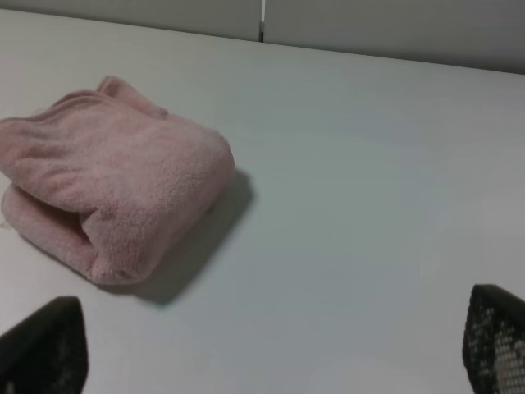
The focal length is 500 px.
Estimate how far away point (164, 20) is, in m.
0.742
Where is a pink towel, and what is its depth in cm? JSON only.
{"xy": [116, 206], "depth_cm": 37.3}
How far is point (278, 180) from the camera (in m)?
0.506
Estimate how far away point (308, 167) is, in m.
0.522
